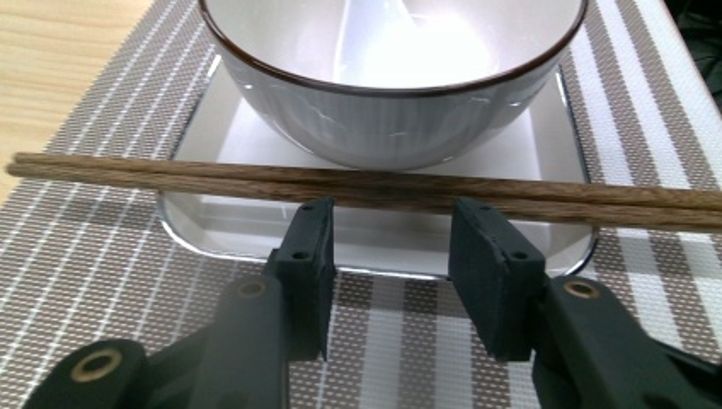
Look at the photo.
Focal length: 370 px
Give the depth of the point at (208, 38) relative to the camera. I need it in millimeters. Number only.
202
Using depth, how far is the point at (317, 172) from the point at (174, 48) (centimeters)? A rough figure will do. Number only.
14
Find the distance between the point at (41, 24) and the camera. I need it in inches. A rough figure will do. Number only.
8
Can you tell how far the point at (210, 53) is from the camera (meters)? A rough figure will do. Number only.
0.19
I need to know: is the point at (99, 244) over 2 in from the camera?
yes
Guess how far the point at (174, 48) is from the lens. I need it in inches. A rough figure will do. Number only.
8
